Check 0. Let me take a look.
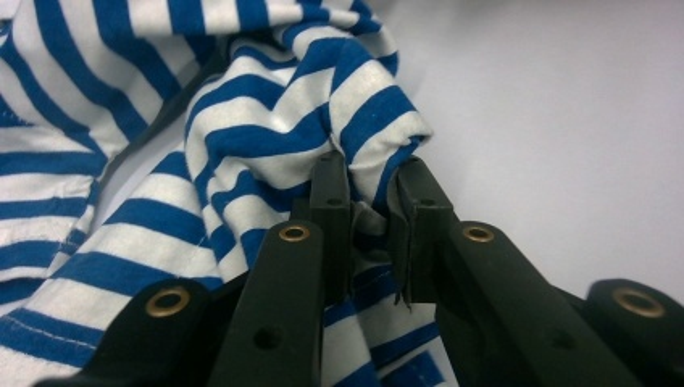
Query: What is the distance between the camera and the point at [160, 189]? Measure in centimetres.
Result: 13.3cm.
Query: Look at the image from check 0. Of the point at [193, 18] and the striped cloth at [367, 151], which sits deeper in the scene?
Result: The point at [193, 18].
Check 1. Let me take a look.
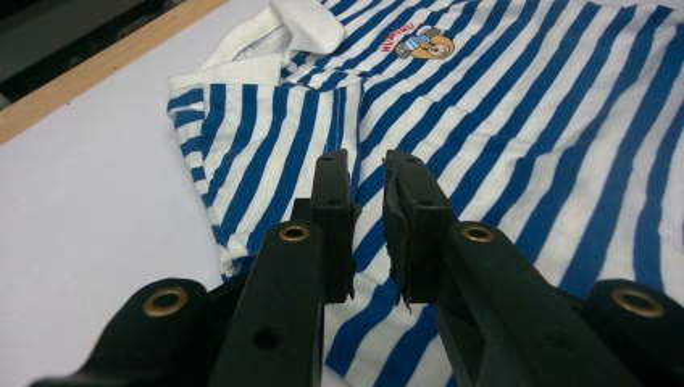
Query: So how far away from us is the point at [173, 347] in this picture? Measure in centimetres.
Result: 5.2cm.
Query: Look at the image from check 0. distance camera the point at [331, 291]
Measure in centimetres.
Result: 8.4cm.
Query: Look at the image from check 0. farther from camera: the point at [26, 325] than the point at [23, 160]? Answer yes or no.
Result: No.
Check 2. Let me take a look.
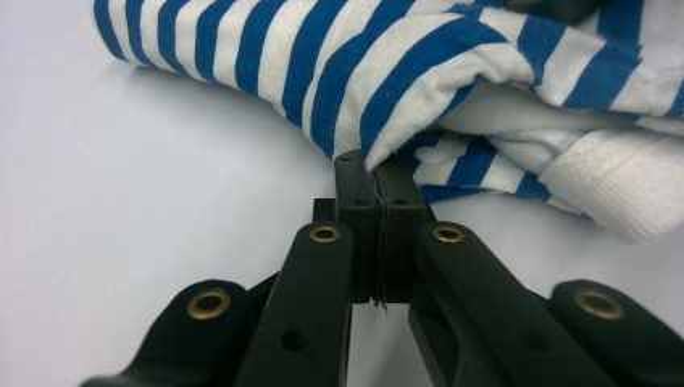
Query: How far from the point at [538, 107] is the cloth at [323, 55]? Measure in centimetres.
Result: 5.8cm.
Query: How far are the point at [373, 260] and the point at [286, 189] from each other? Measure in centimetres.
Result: 5.6cm.
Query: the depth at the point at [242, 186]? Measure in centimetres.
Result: 12.1cm.
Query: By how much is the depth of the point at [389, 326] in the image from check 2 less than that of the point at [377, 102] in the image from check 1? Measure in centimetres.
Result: 10.9cm.
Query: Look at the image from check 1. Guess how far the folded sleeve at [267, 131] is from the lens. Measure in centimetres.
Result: 20.2cm.
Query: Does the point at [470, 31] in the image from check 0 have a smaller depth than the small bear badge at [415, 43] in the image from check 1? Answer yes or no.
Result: Yes.
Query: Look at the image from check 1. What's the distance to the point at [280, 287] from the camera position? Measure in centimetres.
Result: 6.1cm.
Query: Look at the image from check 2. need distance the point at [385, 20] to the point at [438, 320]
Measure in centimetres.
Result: 7.4cm.
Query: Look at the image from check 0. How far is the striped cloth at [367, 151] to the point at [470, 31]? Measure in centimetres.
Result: 10.1cm.
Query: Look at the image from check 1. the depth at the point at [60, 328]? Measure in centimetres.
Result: 15.3cm.
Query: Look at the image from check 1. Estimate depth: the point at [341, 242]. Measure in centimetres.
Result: 8.2cm.
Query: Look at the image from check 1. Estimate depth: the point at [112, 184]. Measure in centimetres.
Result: 20.4cm.
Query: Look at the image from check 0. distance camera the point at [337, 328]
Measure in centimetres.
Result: 8.6cm.
